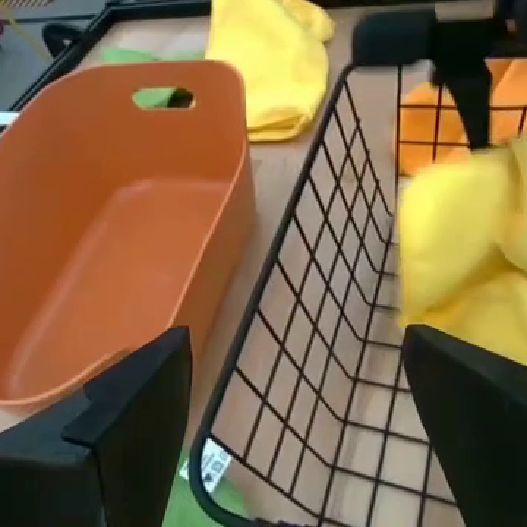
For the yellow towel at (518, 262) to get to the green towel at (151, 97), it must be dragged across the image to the left.
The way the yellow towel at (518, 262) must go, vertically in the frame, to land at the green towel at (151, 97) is up.
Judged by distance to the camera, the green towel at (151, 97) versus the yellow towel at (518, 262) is farther.
